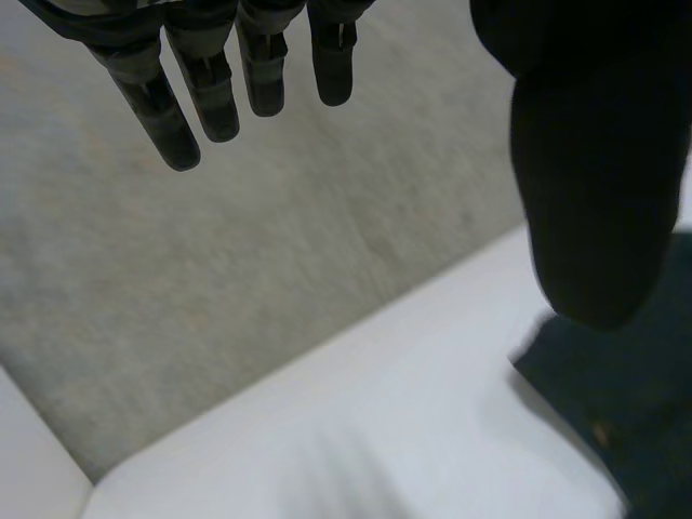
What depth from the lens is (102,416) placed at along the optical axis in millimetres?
669

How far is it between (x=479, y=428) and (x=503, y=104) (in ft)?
2.069

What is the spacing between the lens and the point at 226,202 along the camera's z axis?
0.681 metres

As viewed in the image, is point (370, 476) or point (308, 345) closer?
point (370, 476)

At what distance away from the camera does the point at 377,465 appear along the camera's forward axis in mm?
431

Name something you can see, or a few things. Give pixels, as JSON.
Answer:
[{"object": "shorts", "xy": [638, 399]}]

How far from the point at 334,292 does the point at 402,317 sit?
5.08 inches

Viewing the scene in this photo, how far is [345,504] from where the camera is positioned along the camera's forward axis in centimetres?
40.5

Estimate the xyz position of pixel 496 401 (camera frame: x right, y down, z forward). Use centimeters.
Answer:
(15.3, 14.1, 43.1)

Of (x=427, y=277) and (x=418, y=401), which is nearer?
(x=418, y=401)

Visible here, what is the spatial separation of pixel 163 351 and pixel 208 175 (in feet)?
0.959

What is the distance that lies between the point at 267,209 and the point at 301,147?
4.59 inches

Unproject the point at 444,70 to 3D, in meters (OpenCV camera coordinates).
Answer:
(0.176, -0.346, 0.759)

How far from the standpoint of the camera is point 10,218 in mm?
600

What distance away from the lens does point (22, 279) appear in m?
0.614

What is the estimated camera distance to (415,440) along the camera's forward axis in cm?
43.5

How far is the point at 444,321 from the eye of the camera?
629mm

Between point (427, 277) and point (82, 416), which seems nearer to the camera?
point (82, 416)
